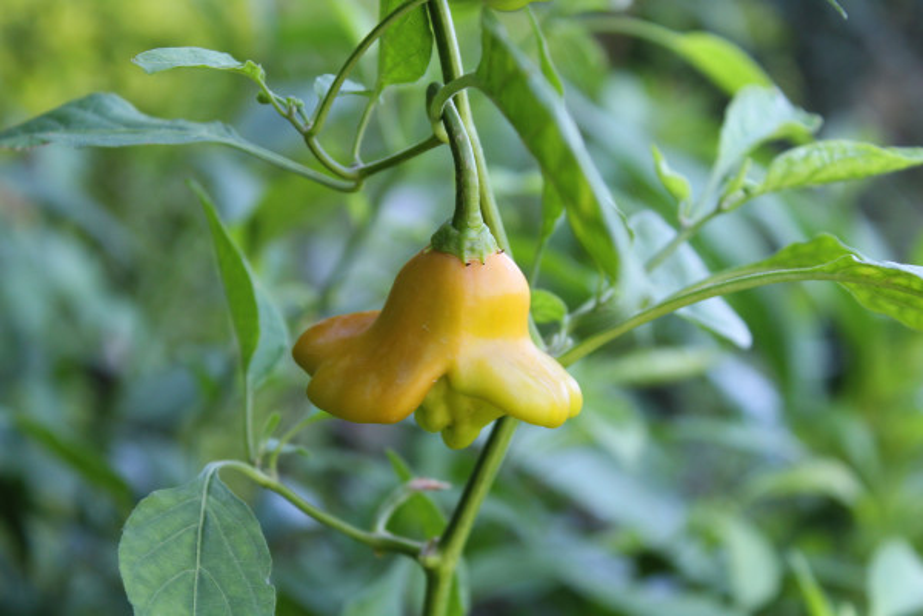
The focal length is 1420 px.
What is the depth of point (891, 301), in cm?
32.2
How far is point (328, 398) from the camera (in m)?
0.30
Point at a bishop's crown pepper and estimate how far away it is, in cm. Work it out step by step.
Location: (443, 338)
Endpoints: (363, 421), (514, 264)
Size in pixels = √((514 − 363)² + (421 − 264)²) = 218 px
Actual size ≈ 4.6 cm
Depth = focal length × actual size / size in pixels = 1420 × 4.6 / 218 = 30.0 cm
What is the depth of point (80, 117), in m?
0.32
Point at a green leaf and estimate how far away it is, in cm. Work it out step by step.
Location: (554, 147)
Endpoints: (483, 17), (625, 270)
Size in pixels = √((625 − 483)² + (270 − 17)²) = 290 px
Actual size ≈ 5.1 cm
Depth = focal length × actual size / size in pixels = 1420 × 5.1 / 290 = 25.0 cm
